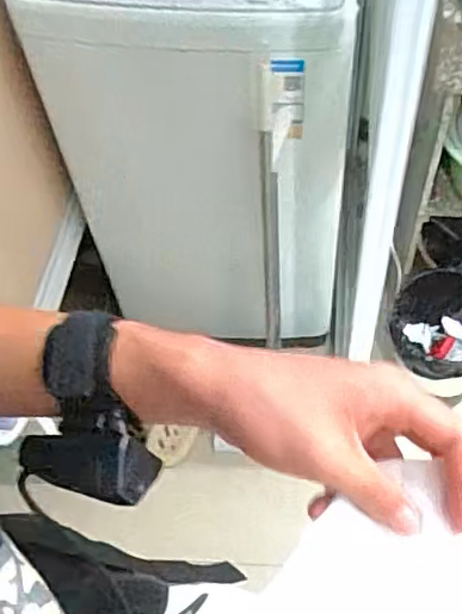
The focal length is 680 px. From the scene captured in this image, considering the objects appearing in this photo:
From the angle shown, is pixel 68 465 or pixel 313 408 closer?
pixel 313 408

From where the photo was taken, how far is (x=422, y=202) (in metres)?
1.32

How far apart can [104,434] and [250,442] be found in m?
0.08

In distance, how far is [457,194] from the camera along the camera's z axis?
130.7cm

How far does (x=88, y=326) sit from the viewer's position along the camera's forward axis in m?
0.34

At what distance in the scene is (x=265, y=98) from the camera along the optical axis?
3.615 feet

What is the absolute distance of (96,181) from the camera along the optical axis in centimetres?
132.6

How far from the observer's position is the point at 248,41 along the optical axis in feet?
3.35

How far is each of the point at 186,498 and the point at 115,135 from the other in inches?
29.47

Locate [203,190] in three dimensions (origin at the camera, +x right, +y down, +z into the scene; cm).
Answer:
(-4.1, -19.5, 127.7)

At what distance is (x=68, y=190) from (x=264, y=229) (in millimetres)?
398

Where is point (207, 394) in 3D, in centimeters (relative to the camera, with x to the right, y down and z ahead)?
(-1.0, 4.1, 31.1)

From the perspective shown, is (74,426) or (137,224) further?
(137,224)

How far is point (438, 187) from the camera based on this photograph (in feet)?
4.27

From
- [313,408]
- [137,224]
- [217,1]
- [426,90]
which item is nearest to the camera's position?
[313,408]

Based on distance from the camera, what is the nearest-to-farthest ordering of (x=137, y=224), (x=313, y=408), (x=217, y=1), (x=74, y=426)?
(x=313, y=408) < (x=74, y=426) < (x=217, y=1) < (x=137, y=224)

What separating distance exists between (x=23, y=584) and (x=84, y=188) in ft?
3.63

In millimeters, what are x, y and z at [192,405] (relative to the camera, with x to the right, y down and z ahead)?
(-17, 48, 323)

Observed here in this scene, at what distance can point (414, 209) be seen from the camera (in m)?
1.36

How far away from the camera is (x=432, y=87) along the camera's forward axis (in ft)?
3.73

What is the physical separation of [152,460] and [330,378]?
104mm

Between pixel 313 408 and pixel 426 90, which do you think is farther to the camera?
pixel 426 90

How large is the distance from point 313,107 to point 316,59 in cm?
8.1
